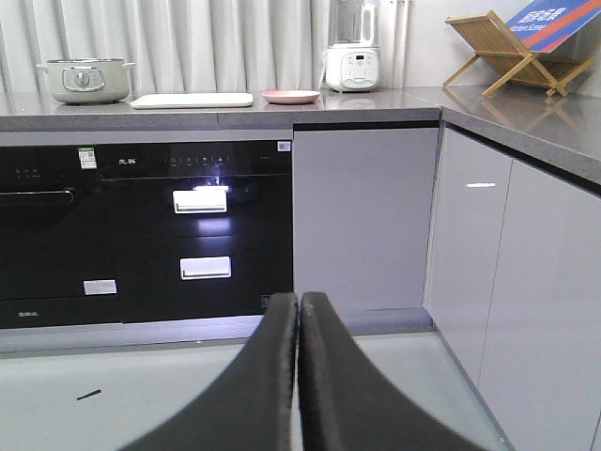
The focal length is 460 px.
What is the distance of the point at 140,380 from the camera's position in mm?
1501

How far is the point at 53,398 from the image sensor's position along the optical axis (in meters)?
1.42

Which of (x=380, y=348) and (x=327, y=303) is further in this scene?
(x=380, y=348)

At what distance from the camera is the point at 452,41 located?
1907 millimetres

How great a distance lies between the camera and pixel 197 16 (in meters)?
1.85

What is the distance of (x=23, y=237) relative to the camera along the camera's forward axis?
1459mm

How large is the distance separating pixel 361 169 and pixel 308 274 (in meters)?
0.41

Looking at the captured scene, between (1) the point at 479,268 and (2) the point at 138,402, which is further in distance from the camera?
(2) the point at 138,402

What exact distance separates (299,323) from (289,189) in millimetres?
1393

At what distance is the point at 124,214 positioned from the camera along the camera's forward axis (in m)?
1.47

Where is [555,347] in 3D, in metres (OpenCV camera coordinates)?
(0.492, 0.263, 0.912)

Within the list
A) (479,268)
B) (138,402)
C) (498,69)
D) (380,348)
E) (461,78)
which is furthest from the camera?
(461,78)

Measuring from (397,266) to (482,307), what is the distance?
0.42 m

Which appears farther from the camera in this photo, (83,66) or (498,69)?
(498,69)

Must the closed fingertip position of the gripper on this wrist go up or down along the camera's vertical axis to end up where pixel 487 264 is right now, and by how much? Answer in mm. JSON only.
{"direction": "down", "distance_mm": 104}

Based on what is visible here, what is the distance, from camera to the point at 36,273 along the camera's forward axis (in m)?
1.51

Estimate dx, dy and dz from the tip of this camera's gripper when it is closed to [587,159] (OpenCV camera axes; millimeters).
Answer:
(491, -120, 687)

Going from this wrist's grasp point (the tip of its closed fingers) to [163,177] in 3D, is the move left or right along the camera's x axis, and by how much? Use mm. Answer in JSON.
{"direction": "left", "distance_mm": 422}

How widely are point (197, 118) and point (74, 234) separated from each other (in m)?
0.54

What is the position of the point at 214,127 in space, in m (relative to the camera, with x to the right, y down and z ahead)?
(-0.257, -0.251, 1.388)

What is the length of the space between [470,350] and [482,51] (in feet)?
3.58

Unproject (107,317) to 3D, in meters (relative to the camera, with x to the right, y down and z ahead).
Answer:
(-0.657, 0.359, 1.594)

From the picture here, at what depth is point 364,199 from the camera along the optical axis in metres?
1.52

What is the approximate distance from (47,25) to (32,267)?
0.97 meters

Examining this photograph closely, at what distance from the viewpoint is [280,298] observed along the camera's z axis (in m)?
0.11

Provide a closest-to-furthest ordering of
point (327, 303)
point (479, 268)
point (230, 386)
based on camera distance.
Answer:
point (230, 386) < point (327, 303) < point (479, 268)

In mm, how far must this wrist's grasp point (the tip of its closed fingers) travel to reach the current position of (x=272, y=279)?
1498
